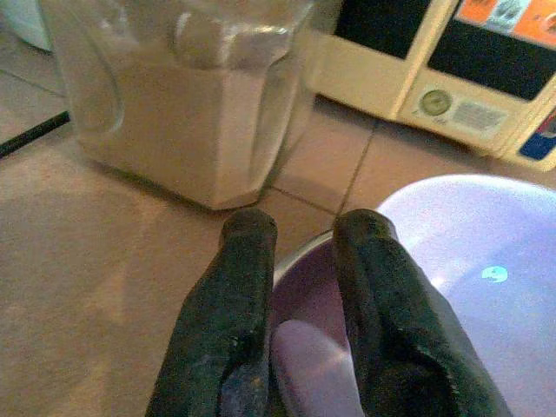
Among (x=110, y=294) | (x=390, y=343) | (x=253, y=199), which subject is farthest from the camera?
(x=253, y=199)

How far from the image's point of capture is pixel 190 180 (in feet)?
0.573

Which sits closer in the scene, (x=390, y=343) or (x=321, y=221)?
(x=390, y=343)

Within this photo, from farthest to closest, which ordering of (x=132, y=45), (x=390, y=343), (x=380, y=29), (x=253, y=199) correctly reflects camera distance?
(x=380, y=29), (x=253, y=199), (x=132, y=45), (x=390, y=343)

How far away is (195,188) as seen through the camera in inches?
7.01

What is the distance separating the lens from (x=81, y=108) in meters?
0.166

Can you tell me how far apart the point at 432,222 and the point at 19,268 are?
0.621 ft

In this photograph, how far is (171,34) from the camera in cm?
12.4

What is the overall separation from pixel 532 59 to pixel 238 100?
19.0cm

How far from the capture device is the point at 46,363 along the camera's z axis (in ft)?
0.447

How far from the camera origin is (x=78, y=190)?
0.197 m

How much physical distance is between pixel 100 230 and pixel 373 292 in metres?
0.162

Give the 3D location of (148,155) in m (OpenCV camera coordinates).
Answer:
(-0.066, -0.025, 0.171)

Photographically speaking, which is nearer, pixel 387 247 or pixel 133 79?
pixel 387 247

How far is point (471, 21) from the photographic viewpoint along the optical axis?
20.9 cm

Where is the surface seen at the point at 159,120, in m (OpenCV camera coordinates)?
(-0.054, -0.037, 0.153)

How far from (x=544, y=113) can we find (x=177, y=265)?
0.249m

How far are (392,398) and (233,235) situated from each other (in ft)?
0.154

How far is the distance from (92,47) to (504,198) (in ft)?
0.595

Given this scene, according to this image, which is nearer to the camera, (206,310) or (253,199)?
(206,310)

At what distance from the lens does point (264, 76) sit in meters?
0.135

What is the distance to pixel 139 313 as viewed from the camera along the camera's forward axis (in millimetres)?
156

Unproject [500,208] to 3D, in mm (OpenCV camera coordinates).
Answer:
(95, 1, 151)
